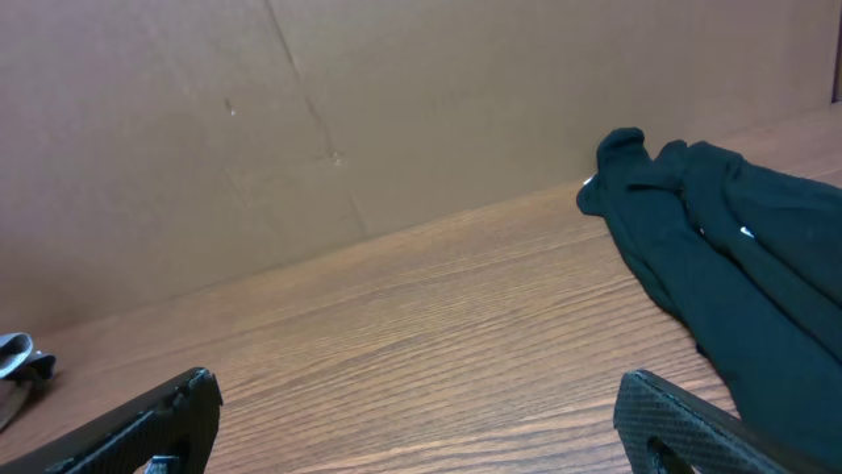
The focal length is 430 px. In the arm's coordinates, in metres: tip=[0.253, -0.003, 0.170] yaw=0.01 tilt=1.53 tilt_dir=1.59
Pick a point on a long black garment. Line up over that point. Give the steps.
Long black garment: at (779, 370)
Where the gripper would land: below the image
Offset right in the image: about 0.171 m
Offset up in the image: about 0.118 m
Image right, in the arm's axes = (cos(yaw), sin(yaw)) = (cos(0.01), sin(0.01)) = (1.000, 0.010)
Image up, in the arm's axes = (-sin(yaw), cos(yaw)) = (-0.010, 1.000)
Move = offset right * image right + offset up * image up = 0.171 * (1.000, 0.010) + 0.118 * (-0.010, 1.000) = (0.170, 0.120) m
Goal = tip + move = (0.253, -0.003) + (0.170, 0.120) = (0.423, 0.117) m
Length of the move = sqrt(0.170^2 + 0.120^2) = 0.208 m
Already lined up (within 0.02 m)? 0.208 >= 0.02, so no
